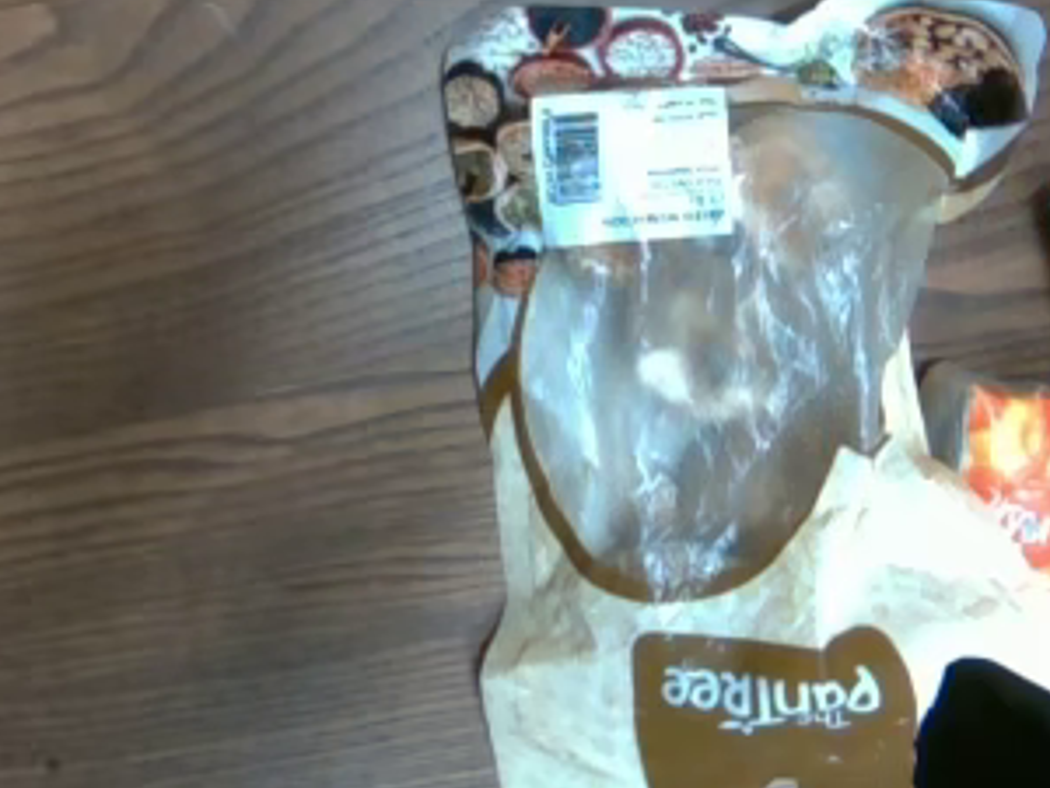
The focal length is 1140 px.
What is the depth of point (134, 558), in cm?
33.1
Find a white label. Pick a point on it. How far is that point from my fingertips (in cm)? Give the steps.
Where the fingertips would meet: at (360, 707), depth: about 9.5 cm
White label: at (635, 155), depth: about 28.5 cm
Ahead = object depth - fingertip depth = 28.5 - 9.5 = 19.0 cm
Right of the fingertips: about 6.7 cm
Down from the fingertips: about -7.1 cm
Straight-line distance = sqrt(ahead^2 + right^2 + down^2) = sqrt(19.0^2 + 6.7^2 + (-7.1)^2) = 21.4 cm
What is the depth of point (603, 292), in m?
0.295
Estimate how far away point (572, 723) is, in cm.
30.9
